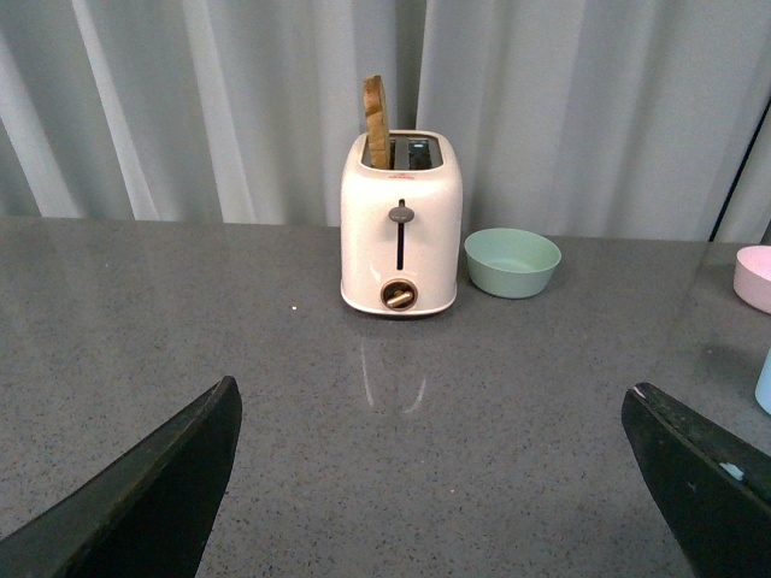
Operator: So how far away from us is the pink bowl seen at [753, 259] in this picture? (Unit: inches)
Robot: 24.0 inches
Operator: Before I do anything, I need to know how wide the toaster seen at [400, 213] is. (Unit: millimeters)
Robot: 123 millimeters
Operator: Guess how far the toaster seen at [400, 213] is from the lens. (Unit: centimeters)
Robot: 44.8 centimeters
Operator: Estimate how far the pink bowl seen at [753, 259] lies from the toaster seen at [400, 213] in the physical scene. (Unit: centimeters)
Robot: 48.5 centimeters
